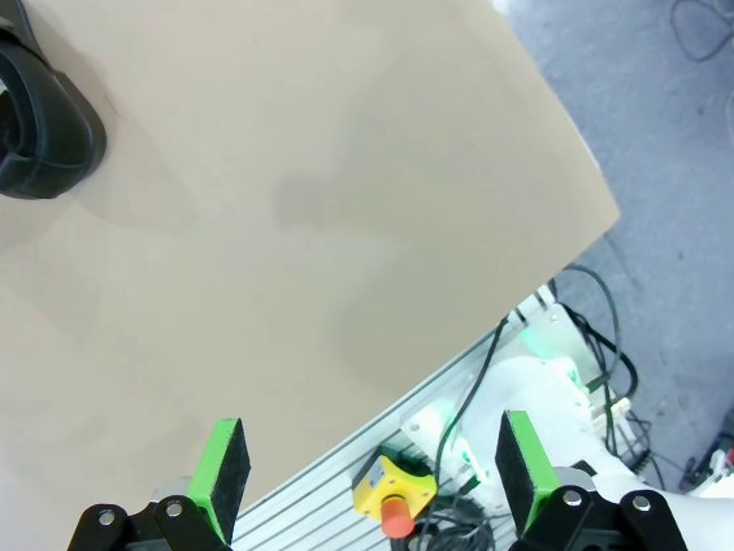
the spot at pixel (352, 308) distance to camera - 14 inches.
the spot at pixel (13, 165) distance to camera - 8 inches.
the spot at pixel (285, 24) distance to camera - 11 inches.
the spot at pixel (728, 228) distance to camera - 55 inches.
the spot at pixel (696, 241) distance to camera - 55 inches.
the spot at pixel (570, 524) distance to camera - 3 inches.
